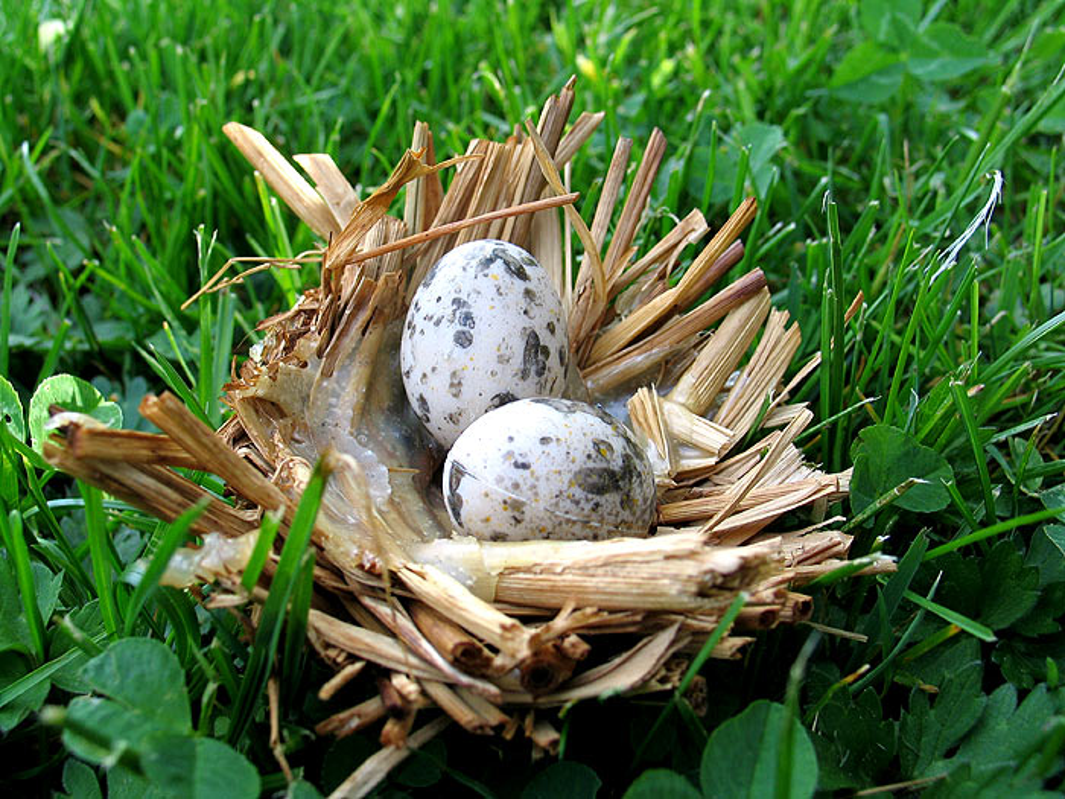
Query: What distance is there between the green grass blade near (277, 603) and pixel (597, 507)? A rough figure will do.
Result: Just about 5 cm.
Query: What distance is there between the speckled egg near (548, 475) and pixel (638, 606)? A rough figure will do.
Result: Just about 3 cm.
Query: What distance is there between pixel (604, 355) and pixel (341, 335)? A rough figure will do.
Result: Just about 5 cm.
